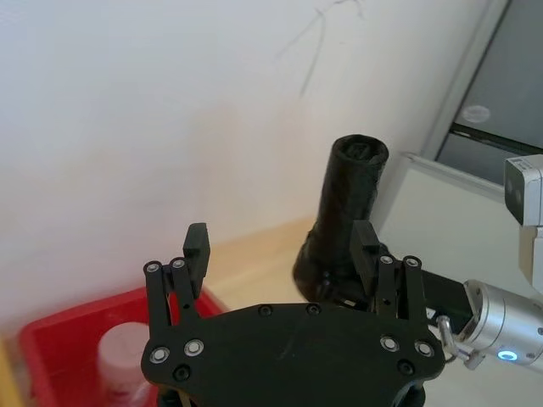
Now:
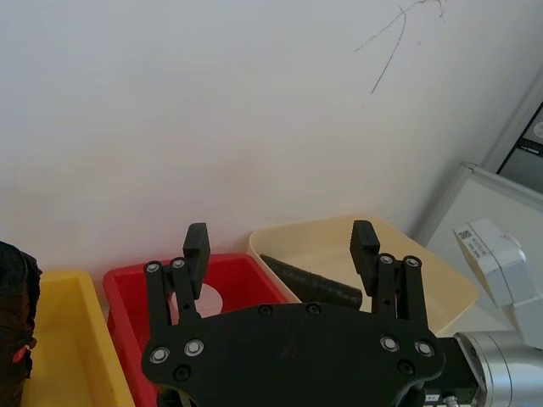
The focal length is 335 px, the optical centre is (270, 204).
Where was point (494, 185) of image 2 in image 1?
[434, 172]
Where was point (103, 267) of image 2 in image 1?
[16, 322]
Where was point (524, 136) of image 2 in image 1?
[456, 121]
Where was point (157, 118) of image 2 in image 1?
[55, 150]
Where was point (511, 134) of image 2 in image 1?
[444, 120]
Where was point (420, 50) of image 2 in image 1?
[344, 50]
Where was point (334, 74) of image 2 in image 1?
[258, 81]
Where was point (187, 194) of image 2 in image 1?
[108, 227]
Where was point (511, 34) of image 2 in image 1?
[429, 28]
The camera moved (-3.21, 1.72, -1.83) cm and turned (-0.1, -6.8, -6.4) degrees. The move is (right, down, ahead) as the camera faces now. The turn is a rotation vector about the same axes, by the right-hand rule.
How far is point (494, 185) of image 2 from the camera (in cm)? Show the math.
In image 1: (434, 172)
Lens distortion: small
With the camera's turn undone = (434, 172) rotated by (0.1, 6.8, 6.4) degrees = (489, 191)
Shift in y = 191 − 185 = 6 px, too small to triangulate
Depth ≈ 94.6 cm
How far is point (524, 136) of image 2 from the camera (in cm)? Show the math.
In image 1: (456, 121)
Lens distortion: small
With the camera's turn undone = (456, 121) rotated by (0.1, 6.8, 6.4) degrees = (521, 139)
Shift in x = 521 − 524 = -3 px, too small to triangulate
Depth ≈ 117.3 cm
